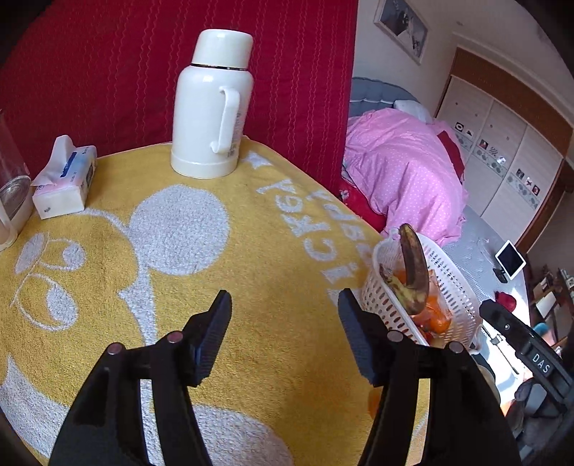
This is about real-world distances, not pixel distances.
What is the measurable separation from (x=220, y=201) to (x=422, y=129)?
1461mm

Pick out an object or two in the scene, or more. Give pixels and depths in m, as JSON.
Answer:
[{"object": "flask", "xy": [210, 108], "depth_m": 0.257}]

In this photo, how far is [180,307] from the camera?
0.186 metres

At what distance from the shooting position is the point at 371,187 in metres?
1.140

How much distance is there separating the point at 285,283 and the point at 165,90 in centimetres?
69.2

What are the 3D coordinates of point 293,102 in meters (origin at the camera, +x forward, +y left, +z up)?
(0.806, -0.036, 0.564)

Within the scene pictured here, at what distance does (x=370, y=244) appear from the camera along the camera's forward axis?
329 millimetres

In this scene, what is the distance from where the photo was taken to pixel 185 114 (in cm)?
26.5

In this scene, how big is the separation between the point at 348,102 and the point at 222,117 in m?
1.000

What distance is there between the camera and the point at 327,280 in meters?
0.259

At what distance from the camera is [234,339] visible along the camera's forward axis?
0.594ft

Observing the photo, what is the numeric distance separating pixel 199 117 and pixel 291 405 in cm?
36.0

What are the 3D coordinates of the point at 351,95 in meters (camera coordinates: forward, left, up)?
(1.188, -0.442, 0.933)

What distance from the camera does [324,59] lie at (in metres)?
0.765

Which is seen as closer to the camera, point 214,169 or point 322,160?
point 214,169

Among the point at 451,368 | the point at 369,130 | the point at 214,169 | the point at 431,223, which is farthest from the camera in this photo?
the point at 369,130

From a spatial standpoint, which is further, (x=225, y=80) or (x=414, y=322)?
(x=225, y=80)

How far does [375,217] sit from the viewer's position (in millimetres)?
1116
